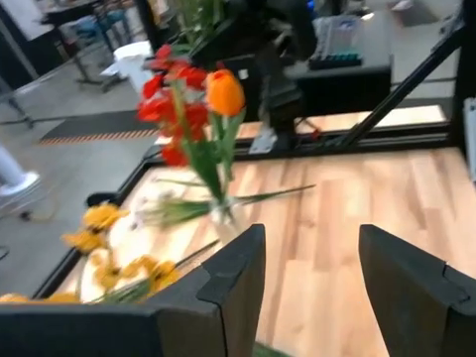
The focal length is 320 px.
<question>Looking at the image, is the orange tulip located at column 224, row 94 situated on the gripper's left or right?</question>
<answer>left</answer>
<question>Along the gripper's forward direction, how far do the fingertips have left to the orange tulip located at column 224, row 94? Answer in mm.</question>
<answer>approximately 224 millimetres</answer>
